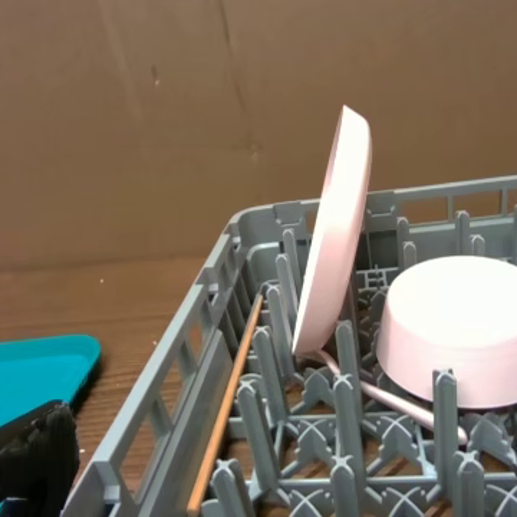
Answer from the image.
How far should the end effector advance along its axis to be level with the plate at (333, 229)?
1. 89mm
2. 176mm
2
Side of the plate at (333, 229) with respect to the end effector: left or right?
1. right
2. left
1
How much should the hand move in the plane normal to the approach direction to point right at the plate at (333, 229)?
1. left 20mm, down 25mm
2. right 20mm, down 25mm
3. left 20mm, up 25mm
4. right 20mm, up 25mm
2
